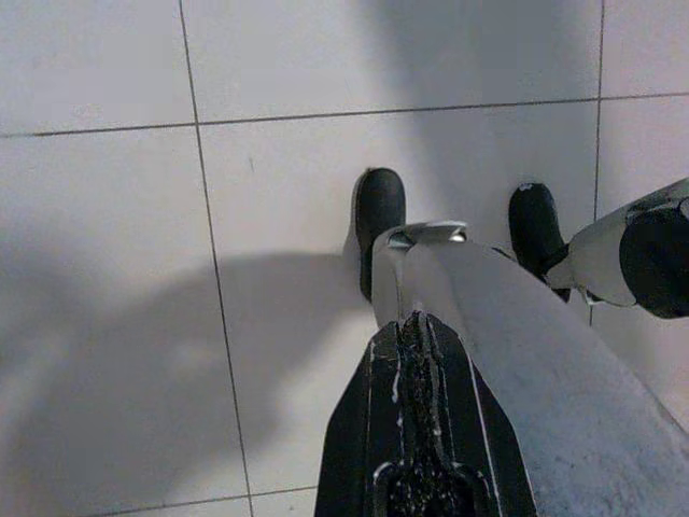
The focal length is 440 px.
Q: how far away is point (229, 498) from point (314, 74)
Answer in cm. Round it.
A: My estimate is 62 centimetres.
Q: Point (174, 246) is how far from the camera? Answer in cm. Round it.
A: I'd say 56 centimetres.
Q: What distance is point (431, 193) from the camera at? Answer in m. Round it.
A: It's roughly 0.60 metres from the lens.
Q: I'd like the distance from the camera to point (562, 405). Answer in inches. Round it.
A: Point (562, 405) sits about 5 inches away.
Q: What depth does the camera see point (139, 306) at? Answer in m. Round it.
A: 0.57 metres or so.
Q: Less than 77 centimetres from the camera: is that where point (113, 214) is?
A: Yes.
